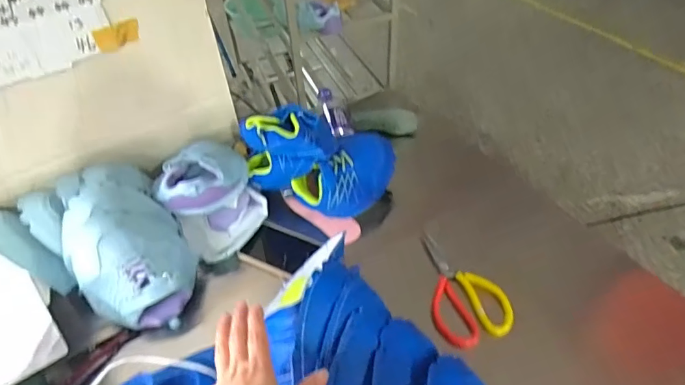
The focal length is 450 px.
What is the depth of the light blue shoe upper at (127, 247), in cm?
66.9
